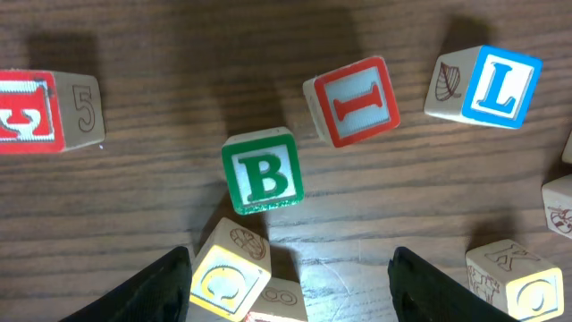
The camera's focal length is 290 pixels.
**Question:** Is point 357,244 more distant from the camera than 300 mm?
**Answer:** no

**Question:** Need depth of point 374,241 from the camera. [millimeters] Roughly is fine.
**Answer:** 163

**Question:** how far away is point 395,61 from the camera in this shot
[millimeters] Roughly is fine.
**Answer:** 143

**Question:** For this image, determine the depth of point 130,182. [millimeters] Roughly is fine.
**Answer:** 143

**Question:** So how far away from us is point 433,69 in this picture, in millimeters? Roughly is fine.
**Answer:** 145

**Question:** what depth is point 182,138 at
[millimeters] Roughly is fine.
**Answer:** 141

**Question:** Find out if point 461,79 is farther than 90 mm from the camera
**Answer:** yes

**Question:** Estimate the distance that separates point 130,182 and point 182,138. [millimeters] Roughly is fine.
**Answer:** 35

